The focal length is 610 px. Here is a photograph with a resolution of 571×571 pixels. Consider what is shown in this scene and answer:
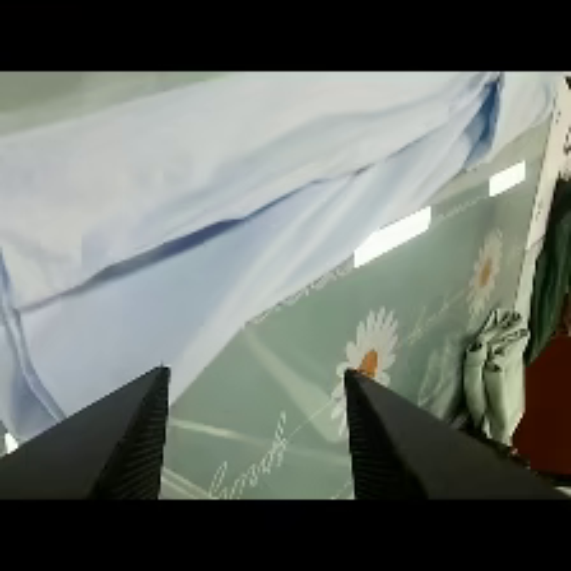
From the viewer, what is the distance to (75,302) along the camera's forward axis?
0.27 meters

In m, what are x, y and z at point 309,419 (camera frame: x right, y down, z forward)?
(0.034, 0.097, 0.478)

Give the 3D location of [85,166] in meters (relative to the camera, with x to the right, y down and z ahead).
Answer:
(-0.074, -0.053, 0.252)

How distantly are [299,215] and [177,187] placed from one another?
0.12 meters

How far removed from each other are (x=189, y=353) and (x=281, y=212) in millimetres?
104

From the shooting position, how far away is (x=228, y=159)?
323 mm

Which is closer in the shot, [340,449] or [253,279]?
[253,279]

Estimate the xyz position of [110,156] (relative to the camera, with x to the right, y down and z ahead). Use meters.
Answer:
(-0.066, -0.059, 0.262)

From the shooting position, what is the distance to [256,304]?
38.0cm

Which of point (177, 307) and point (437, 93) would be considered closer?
point (177, 307)

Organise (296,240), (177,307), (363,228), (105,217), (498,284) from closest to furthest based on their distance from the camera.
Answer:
(105,217) → (177,307) → (296,240) → (363,228) → (498,284)

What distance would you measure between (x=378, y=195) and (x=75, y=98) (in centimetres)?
28.7

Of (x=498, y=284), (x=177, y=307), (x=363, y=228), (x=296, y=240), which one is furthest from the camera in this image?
(x=498, y=284)

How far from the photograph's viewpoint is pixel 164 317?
1.032ft

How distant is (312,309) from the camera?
439mm

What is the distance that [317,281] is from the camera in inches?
17.16

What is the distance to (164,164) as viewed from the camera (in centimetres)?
28.7

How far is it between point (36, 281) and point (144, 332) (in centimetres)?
7.0

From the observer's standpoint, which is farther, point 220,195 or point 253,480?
point 253,480

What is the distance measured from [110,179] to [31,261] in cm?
5.0

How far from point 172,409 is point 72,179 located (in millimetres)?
144

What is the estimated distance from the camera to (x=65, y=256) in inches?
10.06

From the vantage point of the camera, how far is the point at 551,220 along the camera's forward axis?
102.4cm
